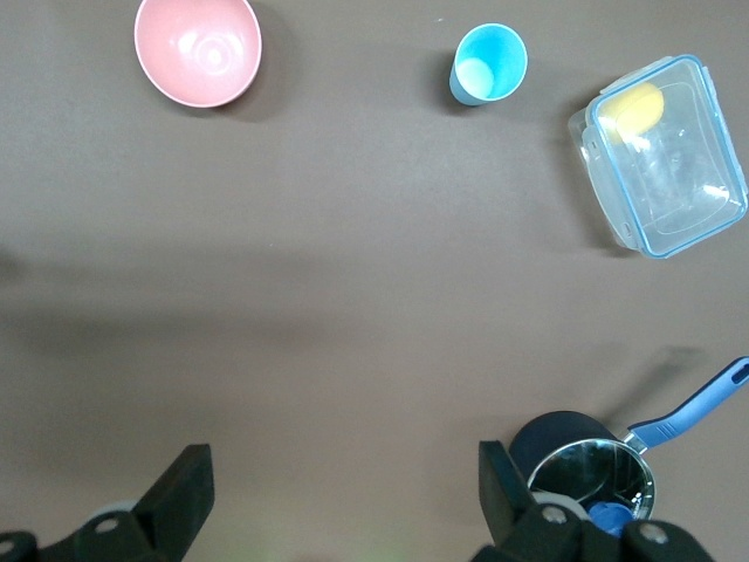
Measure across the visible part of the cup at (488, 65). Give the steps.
Real span: about 8.3 cm
Endpoints: (488, 24), (488, 102)
Span in the image = 102 - 24 = 78 px
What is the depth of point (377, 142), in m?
0.561
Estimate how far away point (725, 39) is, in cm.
55.3
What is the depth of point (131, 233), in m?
0.571
